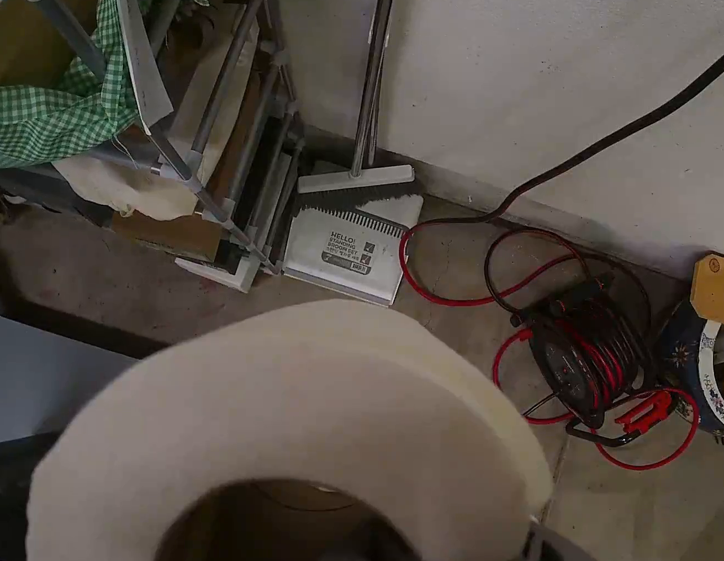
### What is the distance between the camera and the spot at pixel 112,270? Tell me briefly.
1299 millimetres or so.

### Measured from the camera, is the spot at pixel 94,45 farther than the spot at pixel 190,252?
no

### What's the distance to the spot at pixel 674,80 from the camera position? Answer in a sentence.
It's about 629 millimetres away.

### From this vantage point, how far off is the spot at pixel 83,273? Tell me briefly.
1296 millimetres, roughly.

